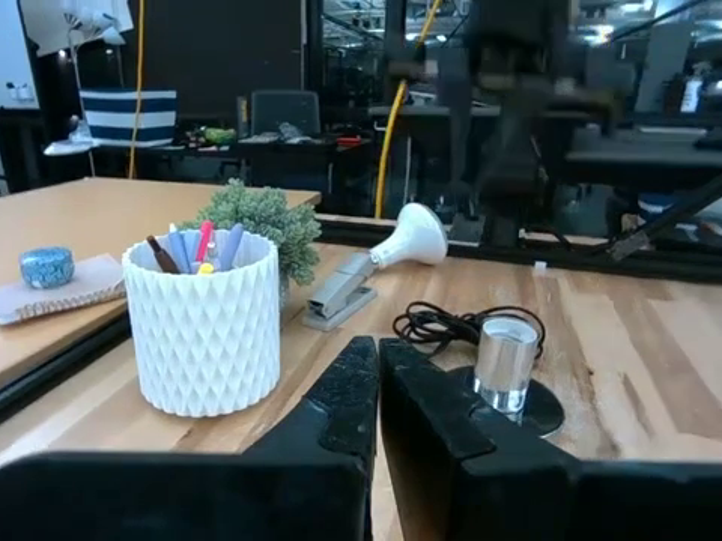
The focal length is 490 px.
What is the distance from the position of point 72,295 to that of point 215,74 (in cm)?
317.9

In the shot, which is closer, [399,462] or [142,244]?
[399,462]

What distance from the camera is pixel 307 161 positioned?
7.164 ft

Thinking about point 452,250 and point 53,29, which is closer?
point 452,250

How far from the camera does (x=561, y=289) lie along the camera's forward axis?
0.649m

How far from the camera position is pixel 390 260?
26.40 inches

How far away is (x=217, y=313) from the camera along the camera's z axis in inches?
13.06

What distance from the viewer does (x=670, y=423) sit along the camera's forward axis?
394mm

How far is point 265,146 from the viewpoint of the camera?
211.8 centimetres

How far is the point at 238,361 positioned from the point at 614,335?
396 mm

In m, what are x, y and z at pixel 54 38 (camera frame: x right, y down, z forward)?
(-2.203, -1.675, 3.305)

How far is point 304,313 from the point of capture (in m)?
0.550

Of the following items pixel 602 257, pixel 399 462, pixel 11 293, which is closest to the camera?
pixel 399 462

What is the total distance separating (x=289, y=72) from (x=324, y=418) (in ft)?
11.861

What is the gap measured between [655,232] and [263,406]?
1.909 feet

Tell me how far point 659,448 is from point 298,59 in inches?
135.34

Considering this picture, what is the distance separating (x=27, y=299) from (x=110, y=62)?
11.435 ft

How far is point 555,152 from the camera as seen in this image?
1.048 m

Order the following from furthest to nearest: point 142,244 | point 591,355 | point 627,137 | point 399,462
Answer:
1. point 627,137
2. point 591,355
3. point 142,244
4. point 399,462

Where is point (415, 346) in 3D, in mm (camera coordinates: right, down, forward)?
(52, 75, 484)

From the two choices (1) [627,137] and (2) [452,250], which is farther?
(1) [627,137]

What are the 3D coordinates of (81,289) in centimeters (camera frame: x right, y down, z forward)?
(-35.1, 2.4, 58.1)

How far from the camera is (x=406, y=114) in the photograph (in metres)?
1.087
